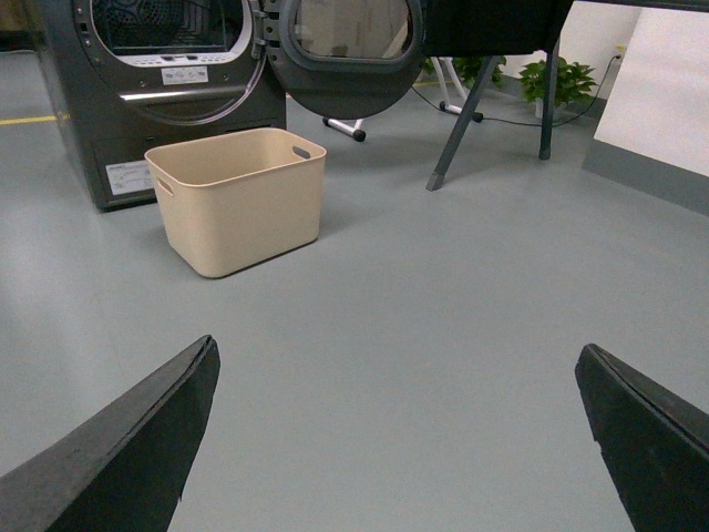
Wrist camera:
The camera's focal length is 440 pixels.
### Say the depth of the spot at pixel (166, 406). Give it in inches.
That's 3.0 in.

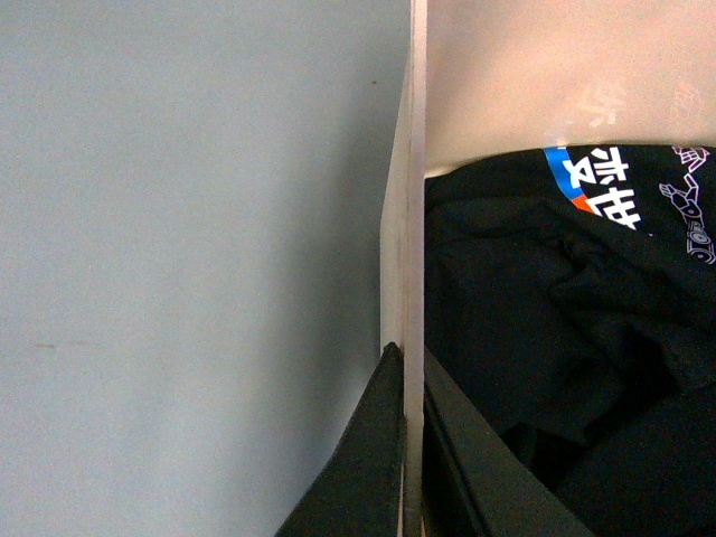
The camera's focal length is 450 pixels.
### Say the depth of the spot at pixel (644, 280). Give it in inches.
That's 10.7 in.

